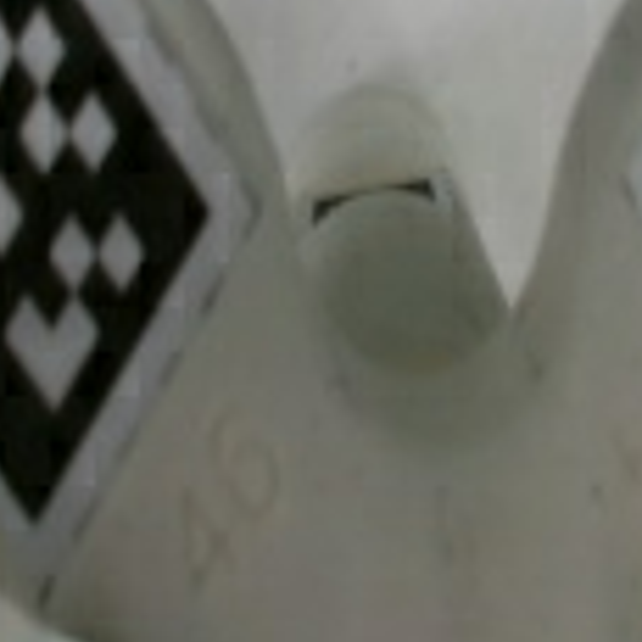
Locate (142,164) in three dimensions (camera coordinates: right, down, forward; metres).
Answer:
(-0.013, -0.006, 0.064)

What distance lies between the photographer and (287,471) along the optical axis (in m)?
0.069

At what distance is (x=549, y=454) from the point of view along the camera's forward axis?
0.068 m

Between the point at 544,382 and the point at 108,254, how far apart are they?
3.3 cm

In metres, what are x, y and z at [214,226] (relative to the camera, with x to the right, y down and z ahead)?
(-0.008, -0.004, 0.064)

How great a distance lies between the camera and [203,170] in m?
0.064

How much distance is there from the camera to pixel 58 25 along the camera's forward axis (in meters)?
0.062

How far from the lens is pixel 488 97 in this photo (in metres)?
0.179

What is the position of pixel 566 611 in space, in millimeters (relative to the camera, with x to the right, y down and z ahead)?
(20, 13, 70)

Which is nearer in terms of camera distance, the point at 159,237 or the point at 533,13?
the point at 159,237

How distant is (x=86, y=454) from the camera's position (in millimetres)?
68

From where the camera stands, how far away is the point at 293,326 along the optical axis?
0.066 metres

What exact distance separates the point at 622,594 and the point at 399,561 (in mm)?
18

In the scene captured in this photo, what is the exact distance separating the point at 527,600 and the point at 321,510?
0.056ft

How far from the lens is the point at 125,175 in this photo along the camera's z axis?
6.4 cm

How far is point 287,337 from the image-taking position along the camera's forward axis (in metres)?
0.066

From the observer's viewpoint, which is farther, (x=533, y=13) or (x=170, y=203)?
(x=533, y=13)

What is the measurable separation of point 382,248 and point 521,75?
0.070 metres

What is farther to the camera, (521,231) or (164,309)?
(521,231)

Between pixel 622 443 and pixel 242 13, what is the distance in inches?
4.85
